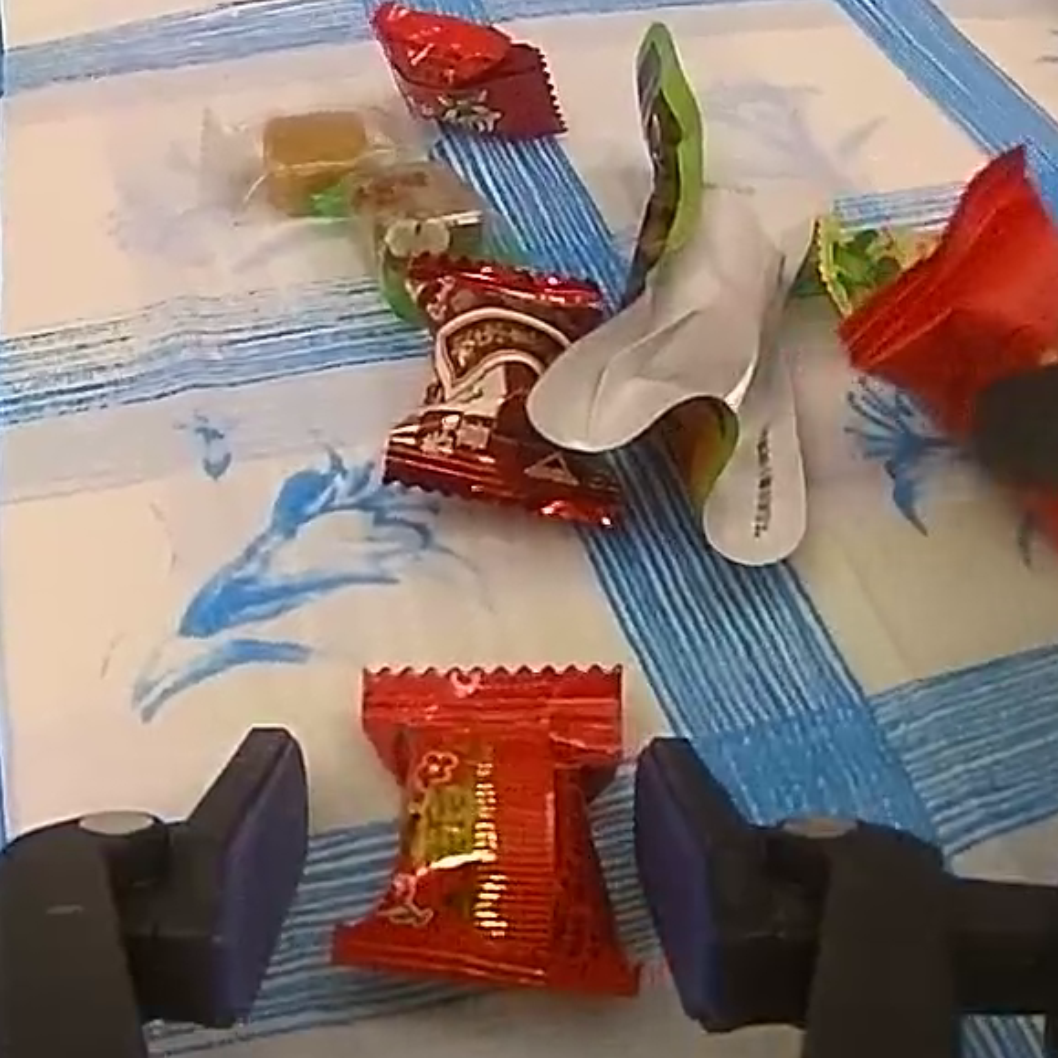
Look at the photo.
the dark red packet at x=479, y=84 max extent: 35 mm
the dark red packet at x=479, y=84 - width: 23 mm
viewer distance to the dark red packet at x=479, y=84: 266 mm
